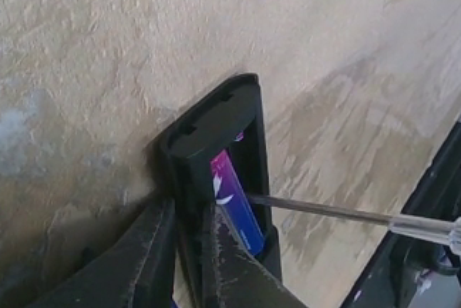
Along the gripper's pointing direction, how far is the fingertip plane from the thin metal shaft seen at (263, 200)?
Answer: 1.8 centimeters
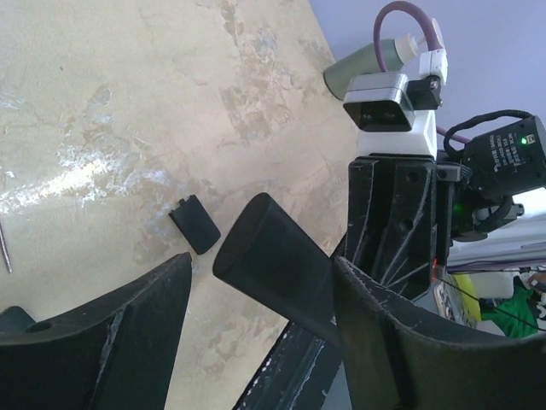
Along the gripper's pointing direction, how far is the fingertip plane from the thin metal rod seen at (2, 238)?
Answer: 5.9 centimeters
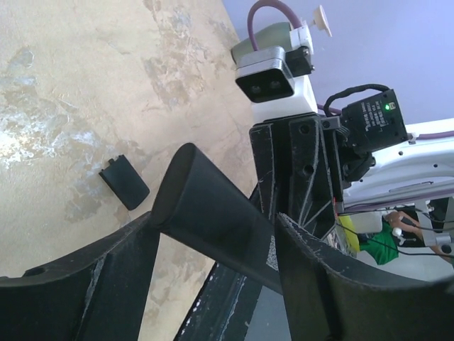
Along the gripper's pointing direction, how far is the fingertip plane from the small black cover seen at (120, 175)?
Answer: 12.3 centimeters
